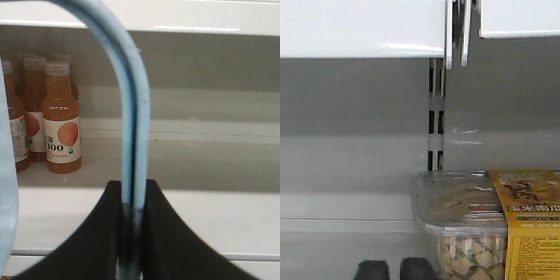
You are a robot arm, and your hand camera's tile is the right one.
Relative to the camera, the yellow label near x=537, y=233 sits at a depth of 486 mm.
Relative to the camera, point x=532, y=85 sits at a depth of 614 mm.
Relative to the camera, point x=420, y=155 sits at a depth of 640 mm.
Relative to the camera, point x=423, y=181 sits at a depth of 605 mm.
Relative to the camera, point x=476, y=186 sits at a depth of 579 mm.
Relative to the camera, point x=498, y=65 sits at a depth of 608 mm.
